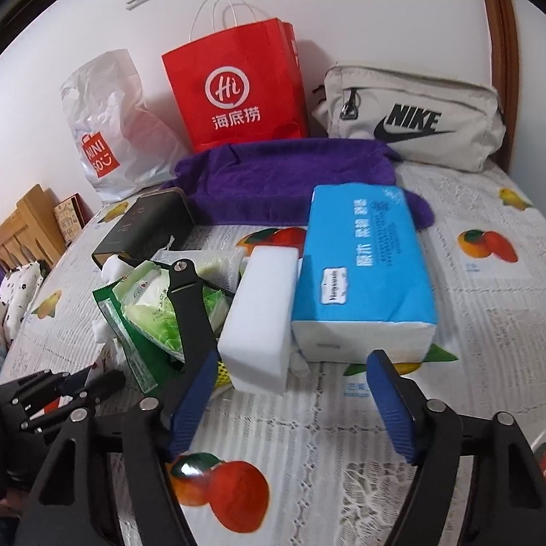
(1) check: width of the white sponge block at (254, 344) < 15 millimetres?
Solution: No.
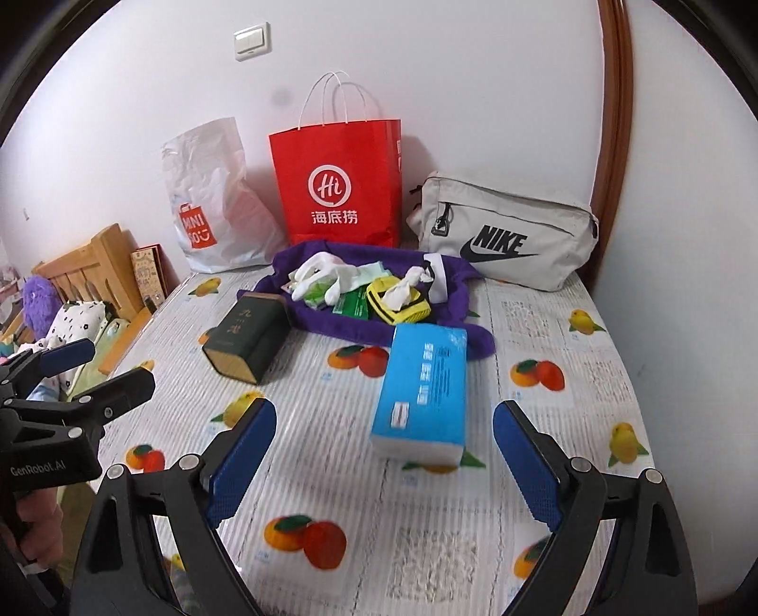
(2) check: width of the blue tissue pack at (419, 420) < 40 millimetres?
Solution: No.
